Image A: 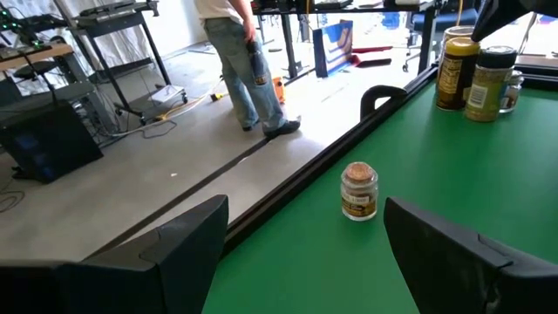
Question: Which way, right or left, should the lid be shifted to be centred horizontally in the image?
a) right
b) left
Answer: b)

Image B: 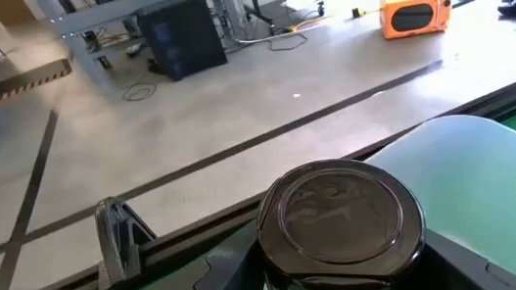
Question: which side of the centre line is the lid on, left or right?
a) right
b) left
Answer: a)

